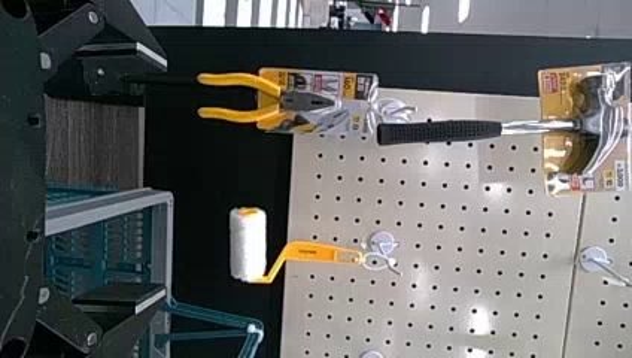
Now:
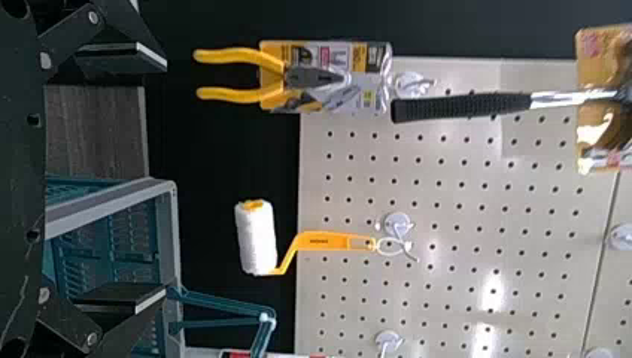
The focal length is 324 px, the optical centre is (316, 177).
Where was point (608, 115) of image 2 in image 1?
[569, 143]
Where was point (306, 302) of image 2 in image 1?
[292, 317]
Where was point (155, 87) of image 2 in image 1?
[156, 107]
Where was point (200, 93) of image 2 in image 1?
[201, 112]
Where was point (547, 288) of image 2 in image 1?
[525, 308]
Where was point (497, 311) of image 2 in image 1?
[478, 331]
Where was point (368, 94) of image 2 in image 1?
[357, 118]
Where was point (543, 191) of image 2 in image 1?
[517, 214]
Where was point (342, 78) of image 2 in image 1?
[332, 103]
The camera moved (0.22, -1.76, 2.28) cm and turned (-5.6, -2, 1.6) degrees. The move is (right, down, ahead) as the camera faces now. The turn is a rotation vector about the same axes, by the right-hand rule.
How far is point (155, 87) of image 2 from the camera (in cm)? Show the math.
Match in image 1: (156, 107)
Lens distortion: small
Without the rotation = (156, 107) rotated by (5.6, 2, -1.6) degrees = (164, 79)
Disparity in x = 164 - 155 = 9 px, too small to triangulate
Estimated depth: about 47.6 cm
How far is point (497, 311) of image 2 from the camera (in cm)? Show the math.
Match in image 1: (478, 331)
Lens distortion: small
Without the rotation = (478, 331) rotated by (5.6, 2, -1.6) degrees = (489, 292)
Disparity in y = 292 - 311 = -19 px
Pixels from centre = 292 - 177 = 115 px
Depth = (focal length * move down - pixels from centre * move ahead) / disparity = (324 * (-1.76) - 115 * 2.28) / (-19) = (-570.24 - 262.2) / (-19) = -832.44 / (-19) = 43.8 cm
